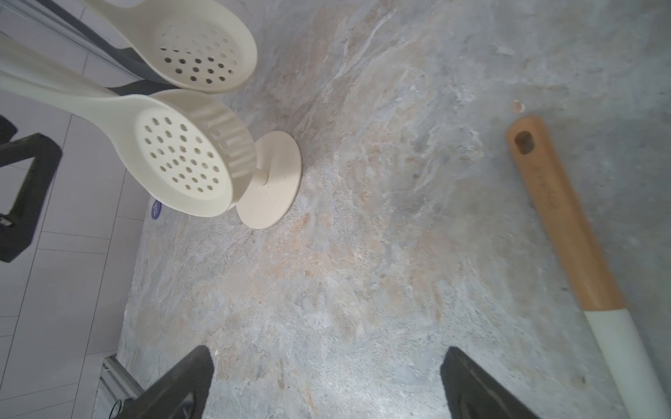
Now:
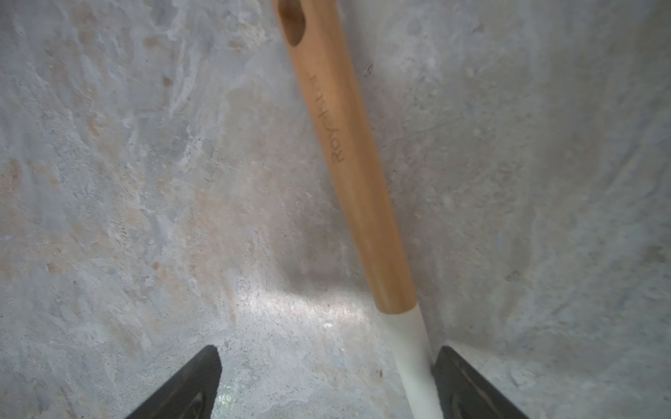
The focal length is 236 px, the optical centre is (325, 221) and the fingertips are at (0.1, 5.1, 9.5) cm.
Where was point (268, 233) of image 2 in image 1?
[475, 258]
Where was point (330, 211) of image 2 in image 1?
[528, 245]
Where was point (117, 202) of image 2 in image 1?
[365, 236]
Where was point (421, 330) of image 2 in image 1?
[632, 331]
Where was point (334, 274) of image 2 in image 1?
[532, 288]
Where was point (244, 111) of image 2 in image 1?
[465, 189]
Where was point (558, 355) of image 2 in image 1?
out of view
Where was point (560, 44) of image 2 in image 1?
out of view
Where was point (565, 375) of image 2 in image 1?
out of view
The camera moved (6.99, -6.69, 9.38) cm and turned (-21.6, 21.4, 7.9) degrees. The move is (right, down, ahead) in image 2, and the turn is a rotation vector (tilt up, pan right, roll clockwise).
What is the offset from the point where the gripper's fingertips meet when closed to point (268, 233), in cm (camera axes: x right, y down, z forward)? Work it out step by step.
Match in image 1: (475, 258)
Lens distortion: small
With the camera's turn undone = (475, 258) rotated by (21.6, -21.4, -7.9) degrees = (370, 155)
Parallax in x = 370 − 268 = 102 px
Pixels from centre = 370 − 325 = 45 px
Depth = (focal length × move right − pixels from centre × move ahead) ÷ parallax = (236 × 6.99 − 45 × 9.38) ÷ 102 = (1649.64 − 422.1) ÷ 102 = 1227.54 ÷ 102 = 12.0 cm
Right of the camera = (x − centre x) × depth ÷ focal length = (268 − 325) × 12.0 ÷ 236 = -2.9 cm
Down from the camera = (y − centre y) × depth ÷ focal length = (233 − 221) × 12.0 ÷ 236 = 0.6 cm
From the fingertips = (right, down, depth) − fingertips = (-2.9, 0.6, 12.0) − (0.1, 5.1, 9.5) = (-3.0, -4.5, 2.5) cm
If I closed now, would that point be between the fingertips? no
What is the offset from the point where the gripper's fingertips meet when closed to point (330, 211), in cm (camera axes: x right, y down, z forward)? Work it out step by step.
Match in image 1: (528, 245)
Lens distortion: small
With the camera's turn undone = (528, 245) rotated by (21.6, -21.4, -7.9) degrees = (409, 139)
Parallax in x = 409 − 330 = 79 px
Pixels from centre = 409 − 325 = 84 px
Depth = (focal length × move right − pixels from centre × move ahead) ÷ parallax = (236 × 6.99 − 84 × 9.38) ÷ 79 = (1649.64 − 787.92) ÷ 79 = 861.72 ÷ 79 = 10.9 cm
Right of the camera = (x − centre x) × depth ÷ focal length = (330 − 325) × 10.9 ÷ 236 = 0.2 cm
Down from the camera = (y − centre y) × depth ÷ focal length = (211 − 221) × 10.9 ÷ 236 = -0.5 cm
From the fingertips = (right, down, depth) − fingertips = (0.2, -0.5, 10.9) − (0.1, 5.1, 9.5) = (0.1, -5.6, 1.4) cm
If I closed now, would that point be between the fingertips? no
